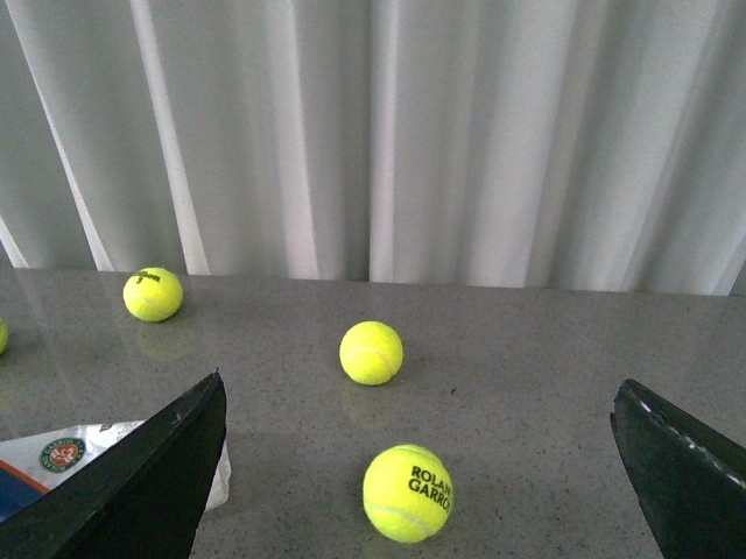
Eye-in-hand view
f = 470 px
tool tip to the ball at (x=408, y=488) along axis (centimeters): 13.2
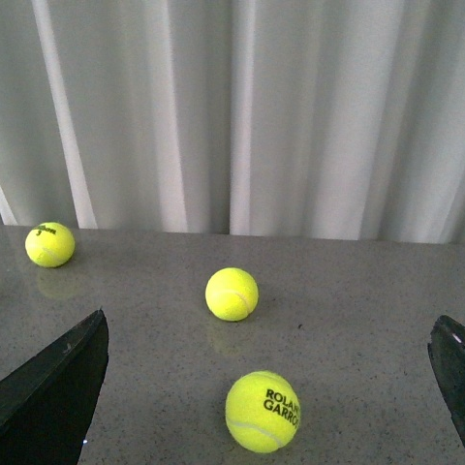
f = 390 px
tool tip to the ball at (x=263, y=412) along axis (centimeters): 12.8
